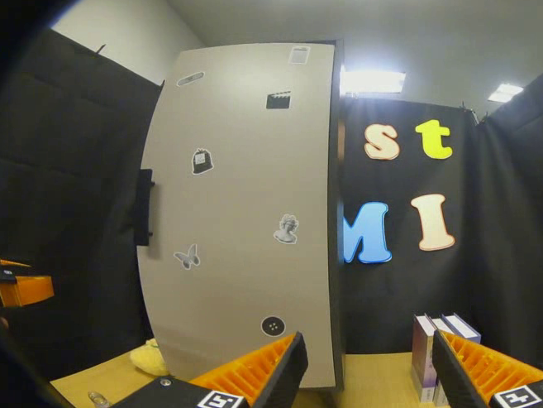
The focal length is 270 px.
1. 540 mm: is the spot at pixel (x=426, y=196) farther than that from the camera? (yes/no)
Yes
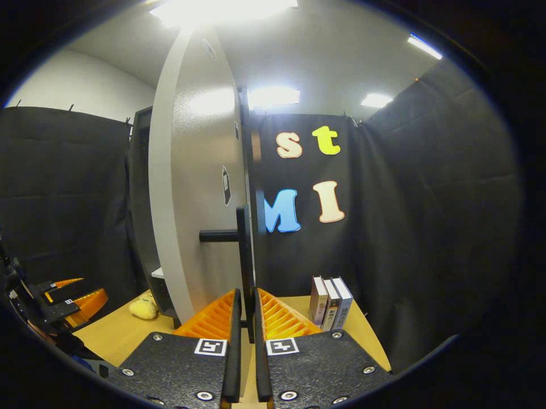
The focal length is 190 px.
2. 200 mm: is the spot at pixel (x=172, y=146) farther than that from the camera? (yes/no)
No
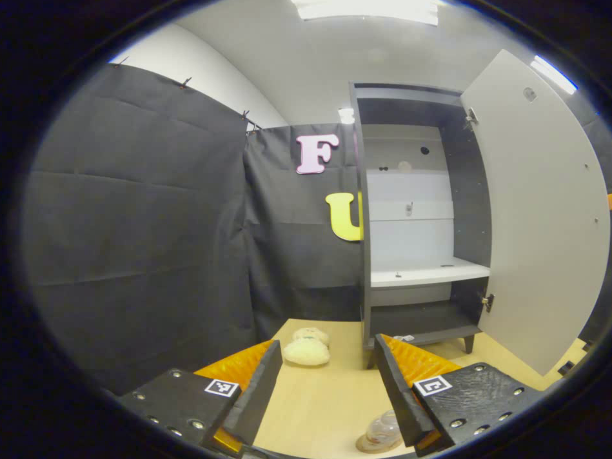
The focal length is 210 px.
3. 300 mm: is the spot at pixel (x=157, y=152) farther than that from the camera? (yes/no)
Yes
